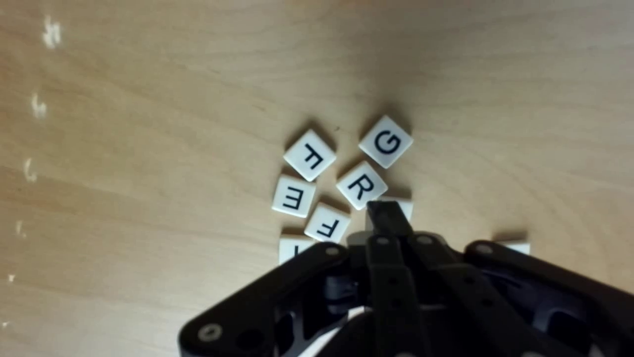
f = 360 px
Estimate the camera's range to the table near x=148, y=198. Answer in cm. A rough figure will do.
Around 18 cm.
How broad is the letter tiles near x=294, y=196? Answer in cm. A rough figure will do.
Around 2 cm.
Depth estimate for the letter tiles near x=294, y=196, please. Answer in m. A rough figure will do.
Around 0.18 m.
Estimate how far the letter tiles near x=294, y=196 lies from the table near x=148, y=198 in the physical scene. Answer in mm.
Around 75 mm.
